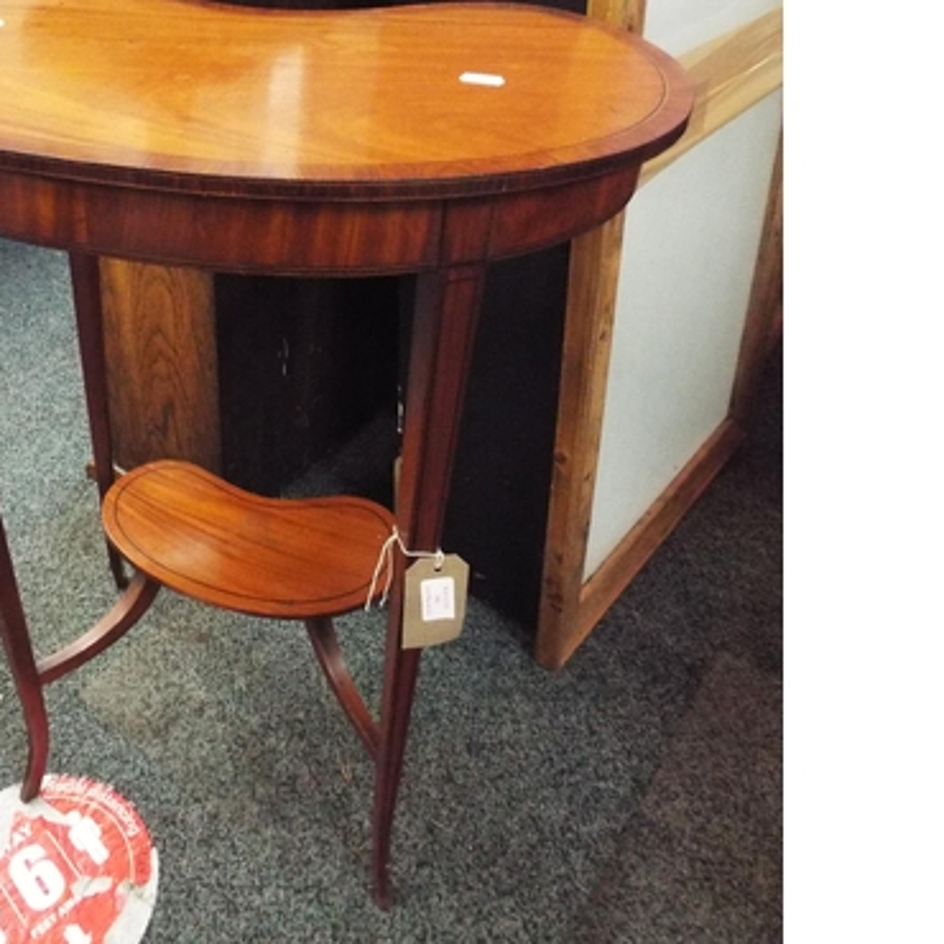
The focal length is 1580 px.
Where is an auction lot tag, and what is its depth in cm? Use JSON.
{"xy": [435, 600], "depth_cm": 122.6}
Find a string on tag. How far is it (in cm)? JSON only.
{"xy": [391, 567], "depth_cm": 128.8}
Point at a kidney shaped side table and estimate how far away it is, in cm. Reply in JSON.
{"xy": [233, 202], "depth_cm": 103.9}
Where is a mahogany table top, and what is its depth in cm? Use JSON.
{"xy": [251, 93], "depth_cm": 113.6}
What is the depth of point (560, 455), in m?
1.554
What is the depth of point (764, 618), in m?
1.758
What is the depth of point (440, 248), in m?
1.058
